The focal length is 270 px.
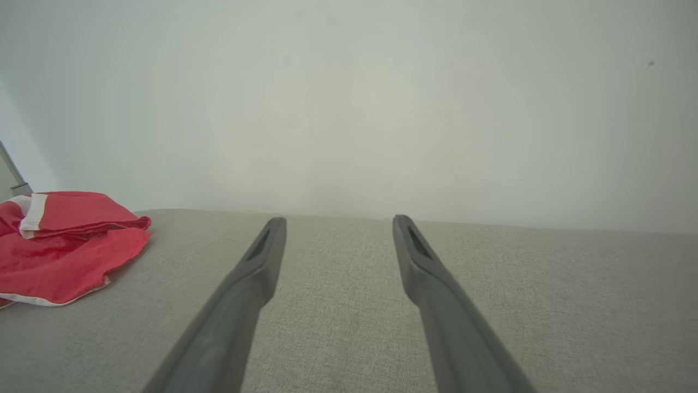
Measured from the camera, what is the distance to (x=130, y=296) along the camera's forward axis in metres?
0.291

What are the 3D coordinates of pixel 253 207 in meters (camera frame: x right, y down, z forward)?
(-0.239, -0.025, 0.654)

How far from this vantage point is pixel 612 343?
7.71 inches

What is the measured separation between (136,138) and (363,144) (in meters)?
0.600

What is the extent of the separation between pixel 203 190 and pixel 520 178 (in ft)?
2.318

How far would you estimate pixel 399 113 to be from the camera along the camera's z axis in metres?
0.473

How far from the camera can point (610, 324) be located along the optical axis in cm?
20.9

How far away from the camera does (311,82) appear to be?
19.40 inches

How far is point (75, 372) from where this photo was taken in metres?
0.216

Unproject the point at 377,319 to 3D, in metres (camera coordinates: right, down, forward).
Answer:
(0.023, 0.091, 0.235)

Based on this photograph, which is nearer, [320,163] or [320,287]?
[320,287]

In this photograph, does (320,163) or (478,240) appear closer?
(478,240)

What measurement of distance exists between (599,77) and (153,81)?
84.1cm

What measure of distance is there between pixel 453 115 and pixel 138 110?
0.718 meters

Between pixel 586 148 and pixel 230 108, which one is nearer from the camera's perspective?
pixel 586 148

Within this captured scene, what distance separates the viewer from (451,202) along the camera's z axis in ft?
1.687

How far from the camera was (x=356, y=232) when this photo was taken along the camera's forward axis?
377mm
